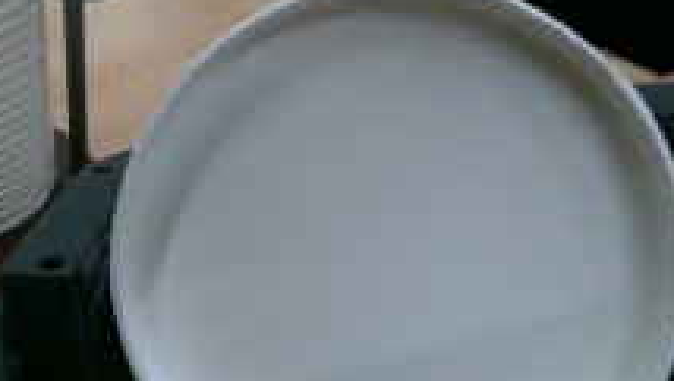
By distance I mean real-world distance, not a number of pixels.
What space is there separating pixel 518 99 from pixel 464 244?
18mm

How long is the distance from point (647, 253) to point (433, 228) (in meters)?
0.025

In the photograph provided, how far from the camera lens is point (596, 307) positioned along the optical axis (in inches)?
3.22

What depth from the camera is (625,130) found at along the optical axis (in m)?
0.082

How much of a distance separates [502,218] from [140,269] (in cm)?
4.4

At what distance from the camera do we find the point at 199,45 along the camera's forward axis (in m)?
0.403

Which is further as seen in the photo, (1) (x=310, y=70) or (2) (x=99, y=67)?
(2) (x=99, y=67)

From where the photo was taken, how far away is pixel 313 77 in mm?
83

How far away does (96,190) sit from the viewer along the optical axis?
92mm

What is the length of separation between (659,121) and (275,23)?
0.333 feet

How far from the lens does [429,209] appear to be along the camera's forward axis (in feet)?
0.271

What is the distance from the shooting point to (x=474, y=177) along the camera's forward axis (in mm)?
83

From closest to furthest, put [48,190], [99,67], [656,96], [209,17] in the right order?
[656,96] → [48,190] → [99,67] → [209,17]

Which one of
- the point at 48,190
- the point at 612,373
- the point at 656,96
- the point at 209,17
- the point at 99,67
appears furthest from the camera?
the point at 209,17

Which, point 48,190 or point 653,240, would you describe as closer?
point 653,240

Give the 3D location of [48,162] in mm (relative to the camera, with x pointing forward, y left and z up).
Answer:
(254, 110, 11)

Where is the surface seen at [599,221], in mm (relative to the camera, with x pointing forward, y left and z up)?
(83, -31, -4)

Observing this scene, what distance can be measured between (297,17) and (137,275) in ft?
0.118

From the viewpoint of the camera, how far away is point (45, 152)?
9.79 inches

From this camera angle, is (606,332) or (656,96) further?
(656,96)

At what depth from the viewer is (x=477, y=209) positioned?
0.083 m

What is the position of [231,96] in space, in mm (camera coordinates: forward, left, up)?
(82, 13, 11)
